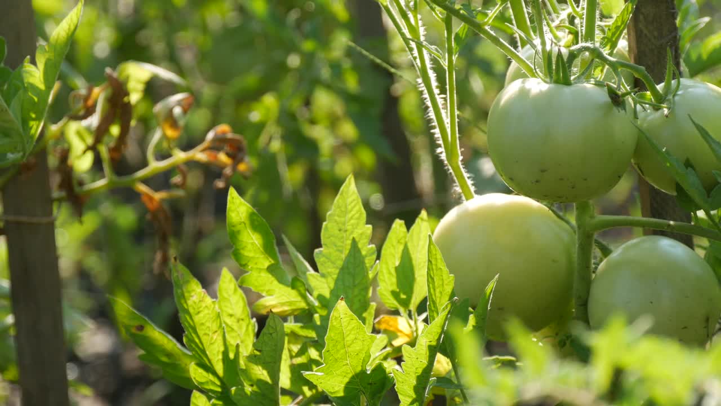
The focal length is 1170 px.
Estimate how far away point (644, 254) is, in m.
0.564
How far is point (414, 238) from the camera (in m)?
0.628
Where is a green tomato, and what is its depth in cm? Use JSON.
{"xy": [511, 258], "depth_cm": 60.1}
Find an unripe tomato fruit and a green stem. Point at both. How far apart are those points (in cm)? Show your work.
Unripe tomato fruit: at (559, 140), depth ≈ 53.7 cm
Green stem: at (453, 114), depth ≈ 61.4 cm
Offset in the image plane ≈ 4.6 cm
Depth offset = 61.4 − 53.7 = 7.7 cm
Straight-line distance = √(offset in the image plane² + depth offset²) = √(4.6² + 7.7²) = 9.0 cm
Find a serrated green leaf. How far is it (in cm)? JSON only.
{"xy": [260, 259], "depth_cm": 62.7}
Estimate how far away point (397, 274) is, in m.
0.621
